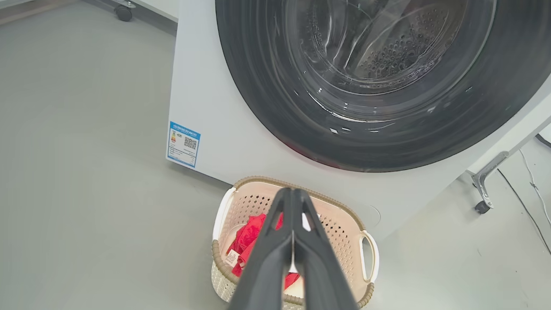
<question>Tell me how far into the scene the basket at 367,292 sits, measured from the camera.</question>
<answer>16.0 in</answer>
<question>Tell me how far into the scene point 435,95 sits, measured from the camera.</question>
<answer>15.7 in</answer>
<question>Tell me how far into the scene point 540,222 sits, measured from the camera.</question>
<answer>45.7 in</answer>
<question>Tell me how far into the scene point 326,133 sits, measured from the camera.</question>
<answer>17.2 in</answer>
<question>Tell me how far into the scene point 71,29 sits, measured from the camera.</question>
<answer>33.8 in</answer>
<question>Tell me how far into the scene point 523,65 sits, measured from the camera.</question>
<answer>12.2 in</answer>
